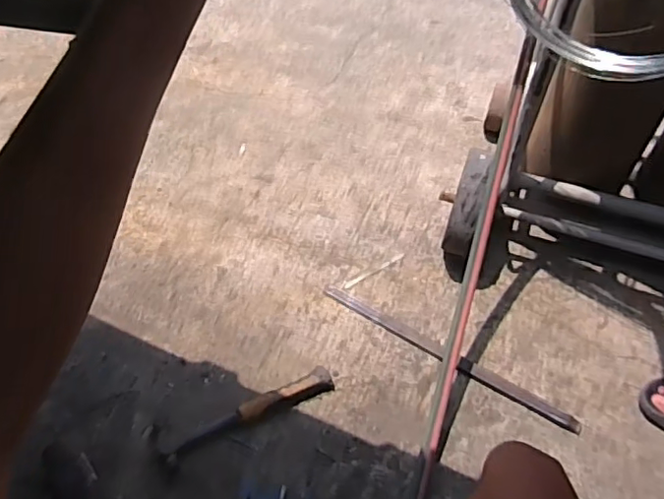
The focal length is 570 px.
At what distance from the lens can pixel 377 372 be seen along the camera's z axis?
1.13m

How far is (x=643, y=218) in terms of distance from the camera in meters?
1.25

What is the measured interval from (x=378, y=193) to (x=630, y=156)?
534mm

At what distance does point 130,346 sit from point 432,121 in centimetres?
100.8

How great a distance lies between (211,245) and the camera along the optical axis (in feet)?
4.27

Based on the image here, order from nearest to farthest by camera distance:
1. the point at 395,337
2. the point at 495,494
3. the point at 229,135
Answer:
the point at 495,494 → the point at 395,337 → the point at 229,135

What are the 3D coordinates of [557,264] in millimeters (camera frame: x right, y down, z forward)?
(484, 24, 1326)

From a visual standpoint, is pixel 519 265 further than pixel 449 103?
No

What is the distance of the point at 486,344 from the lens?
1.20 meters

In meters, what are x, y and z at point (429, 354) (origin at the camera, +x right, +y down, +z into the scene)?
(0.181, 0.197, 1.159)

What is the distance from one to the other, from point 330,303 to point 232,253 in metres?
0.26

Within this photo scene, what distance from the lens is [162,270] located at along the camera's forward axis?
4.089ft

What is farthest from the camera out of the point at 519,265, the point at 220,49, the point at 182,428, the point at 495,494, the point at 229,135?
the point at 220,49

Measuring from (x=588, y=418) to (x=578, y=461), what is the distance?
8.3 cm

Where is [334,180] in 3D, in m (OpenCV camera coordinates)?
(0.002, -0.180, 1.447)

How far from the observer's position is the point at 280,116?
160.3 centimetres

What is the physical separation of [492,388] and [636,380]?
259 millimetres

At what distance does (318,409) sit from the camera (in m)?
1.07

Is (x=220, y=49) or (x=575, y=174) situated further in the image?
(x=220, y=49)

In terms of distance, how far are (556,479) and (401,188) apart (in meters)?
0.82

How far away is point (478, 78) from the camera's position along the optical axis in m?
1.73

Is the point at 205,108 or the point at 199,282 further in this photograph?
the point at 205,108

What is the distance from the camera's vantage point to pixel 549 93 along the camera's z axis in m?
1.16
